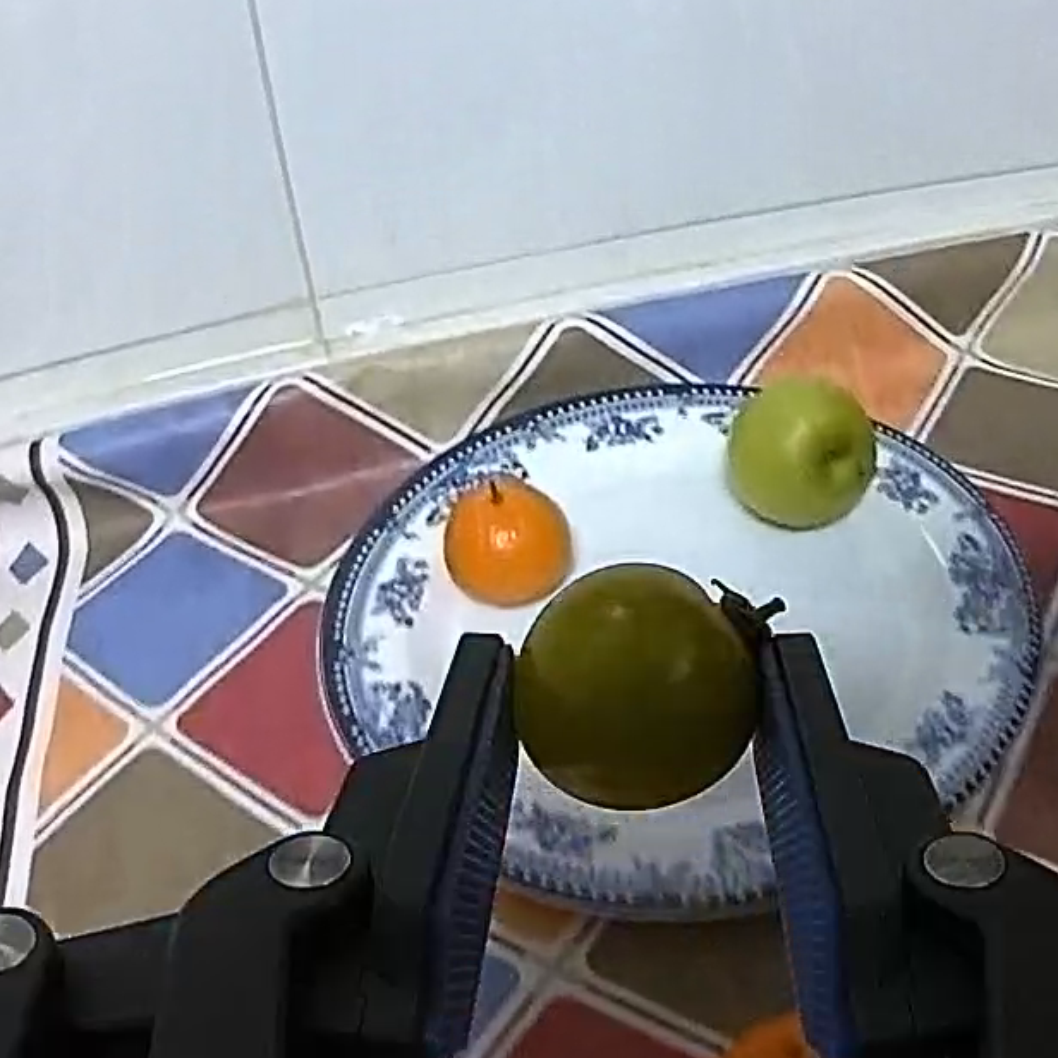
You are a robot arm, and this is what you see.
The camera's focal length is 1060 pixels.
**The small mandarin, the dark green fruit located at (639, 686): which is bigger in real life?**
The small mandarin

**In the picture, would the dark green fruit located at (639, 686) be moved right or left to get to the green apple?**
Right

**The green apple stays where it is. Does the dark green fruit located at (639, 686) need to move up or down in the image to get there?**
Up

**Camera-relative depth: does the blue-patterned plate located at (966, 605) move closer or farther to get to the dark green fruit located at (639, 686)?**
Closer

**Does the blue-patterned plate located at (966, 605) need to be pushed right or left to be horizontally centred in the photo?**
Left

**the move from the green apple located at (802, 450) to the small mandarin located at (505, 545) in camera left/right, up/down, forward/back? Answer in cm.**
Left by 9.3 cm, down by 2.8 cm, back by 1.4 cm

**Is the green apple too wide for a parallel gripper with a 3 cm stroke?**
Yep

